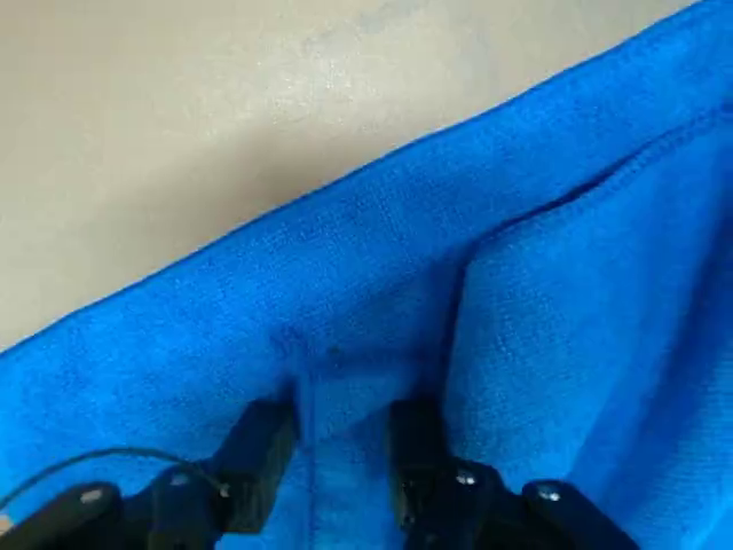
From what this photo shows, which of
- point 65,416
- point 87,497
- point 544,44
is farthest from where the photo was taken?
point 65,416

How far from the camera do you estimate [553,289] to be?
0.456 ft

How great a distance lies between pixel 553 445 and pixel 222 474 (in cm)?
10.6

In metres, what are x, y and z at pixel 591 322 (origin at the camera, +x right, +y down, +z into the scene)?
(0.073, 0.014, 0.145)

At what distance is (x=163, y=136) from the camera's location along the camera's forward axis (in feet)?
0.453

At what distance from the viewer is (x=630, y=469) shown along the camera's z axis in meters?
0.162

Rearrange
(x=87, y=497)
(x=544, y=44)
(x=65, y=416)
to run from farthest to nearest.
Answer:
(x=65, y=416) → (x=544, y=44) → (x=87, y=497)

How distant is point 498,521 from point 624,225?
103 mm

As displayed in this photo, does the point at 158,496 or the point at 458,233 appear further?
the point at 458,233

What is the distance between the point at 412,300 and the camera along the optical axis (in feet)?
0.495

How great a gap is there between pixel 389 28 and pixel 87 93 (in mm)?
94

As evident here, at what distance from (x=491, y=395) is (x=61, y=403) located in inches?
5.90

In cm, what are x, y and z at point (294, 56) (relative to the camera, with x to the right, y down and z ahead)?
(-2.3, -6.8, 13.4)

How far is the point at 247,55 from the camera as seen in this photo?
133 mm

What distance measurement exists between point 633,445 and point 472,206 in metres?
0.107

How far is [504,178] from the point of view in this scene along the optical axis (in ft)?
0.466

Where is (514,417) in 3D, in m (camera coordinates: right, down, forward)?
(0.047, 0.045, 0.143)

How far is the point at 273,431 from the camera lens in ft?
0.419

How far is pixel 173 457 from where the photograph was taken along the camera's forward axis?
0.165 metres

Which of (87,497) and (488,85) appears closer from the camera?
(87,497)

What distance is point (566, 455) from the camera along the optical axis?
151 mm

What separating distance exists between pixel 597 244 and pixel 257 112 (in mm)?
116

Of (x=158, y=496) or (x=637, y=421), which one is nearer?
(x=158, y=496)
